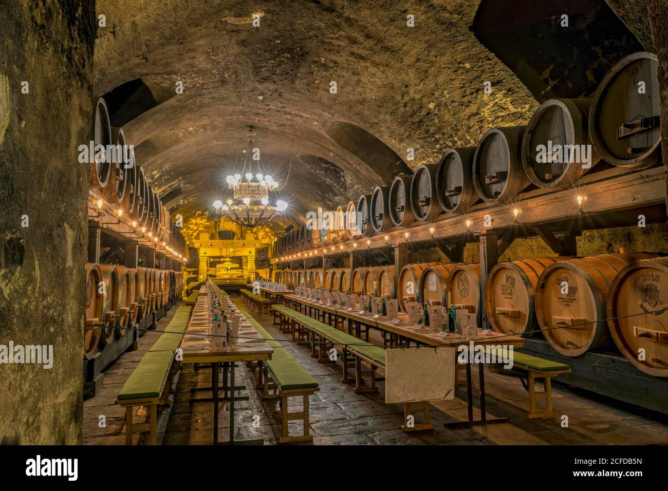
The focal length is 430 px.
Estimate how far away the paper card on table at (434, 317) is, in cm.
392.6
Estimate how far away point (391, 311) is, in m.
4.82
